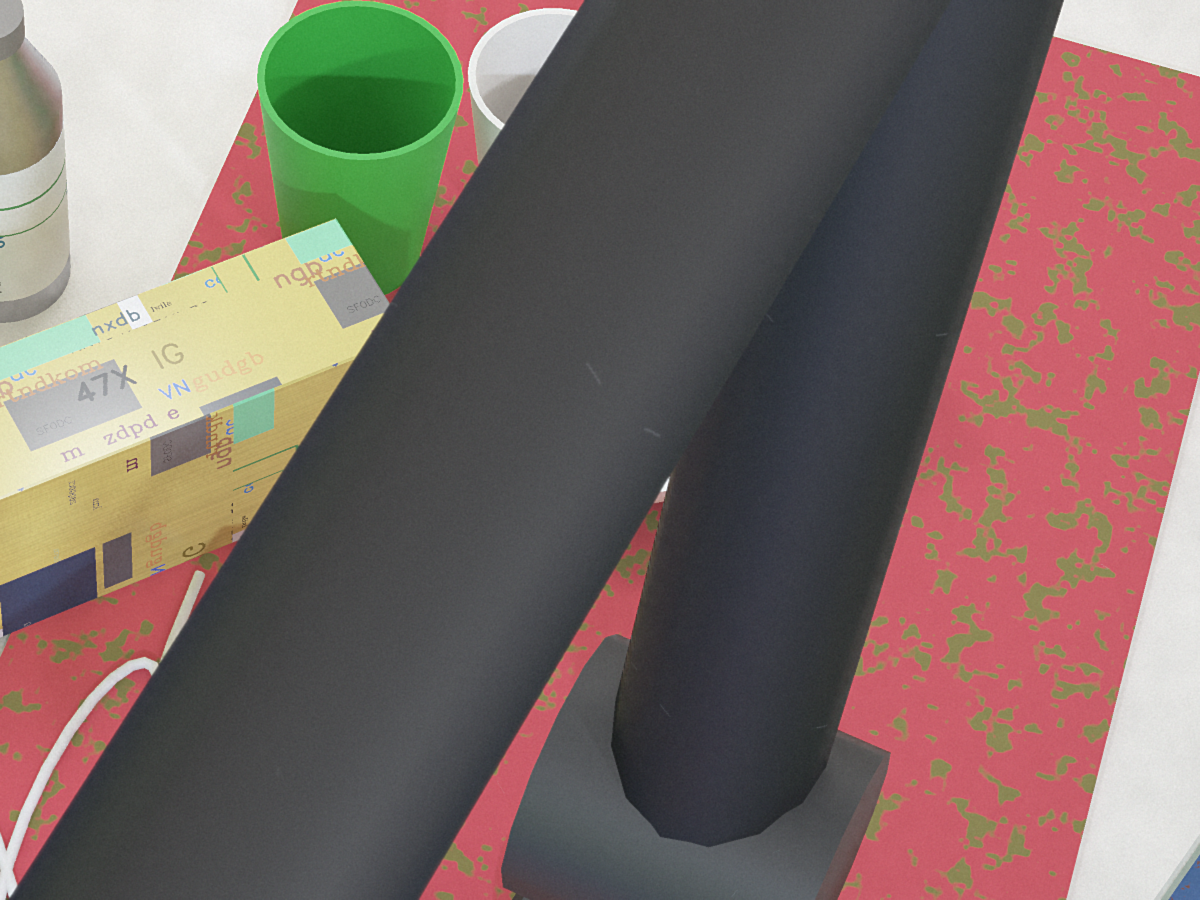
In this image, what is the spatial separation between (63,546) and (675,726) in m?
0.33

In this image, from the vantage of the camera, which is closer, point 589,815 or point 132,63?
point 589,815

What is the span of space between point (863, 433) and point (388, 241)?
1.570 ft

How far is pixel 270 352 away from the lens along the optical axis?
147.6cm

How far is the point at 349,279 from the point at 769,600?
36.5 centimetres

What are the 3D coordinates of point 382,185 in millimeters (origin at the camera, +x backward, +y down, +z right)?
(-1533, -104, -86)

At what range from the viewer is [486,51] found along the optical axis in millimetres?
1587

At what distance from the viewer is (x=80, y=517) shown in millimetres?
1467

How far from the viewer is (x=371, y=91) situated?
1.59 m

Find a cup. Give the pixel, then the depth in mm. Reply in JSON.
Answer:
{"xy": [360, 107], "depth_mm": 1600}

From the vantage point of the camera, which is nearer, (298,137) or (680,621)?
(680,621)

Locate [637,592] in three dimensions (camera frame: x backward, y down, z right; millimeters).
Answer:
(-1541, 56, 15)

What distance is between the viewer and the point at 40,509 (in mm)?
1448

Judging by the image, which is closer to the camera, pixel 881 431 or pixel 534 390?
pixel 534 390

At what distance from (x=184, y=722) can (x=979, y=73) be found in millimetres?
345

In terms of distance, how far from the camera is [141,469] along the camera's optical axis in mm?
1462

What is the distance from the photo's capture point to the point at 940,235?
3.528 feet

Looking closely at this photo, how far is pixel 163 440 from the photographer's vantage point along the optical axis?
4.772 ft
